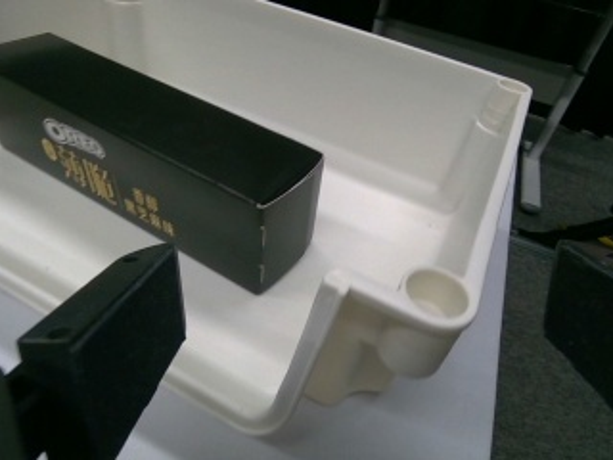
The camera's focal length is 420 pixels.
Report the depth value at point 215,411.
131 mm
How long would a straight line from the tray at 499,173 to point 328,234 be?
106 mm
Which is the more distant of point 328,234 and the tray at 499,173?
point 328,234
